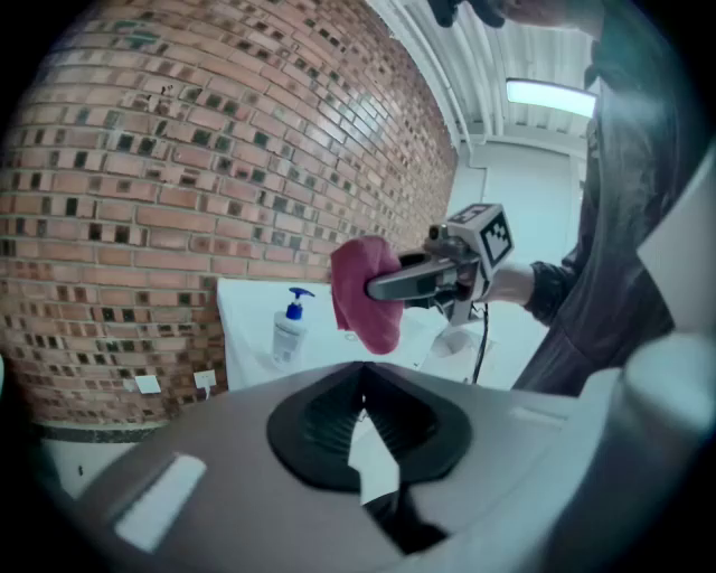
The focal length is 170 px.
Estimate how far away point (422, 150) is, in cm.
105.4
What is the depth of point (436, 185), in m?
1.414
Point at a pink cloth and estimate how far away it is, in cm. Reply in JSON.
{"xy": [361, 260], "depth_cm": 18.2}
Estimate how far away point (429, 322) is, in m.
0.856
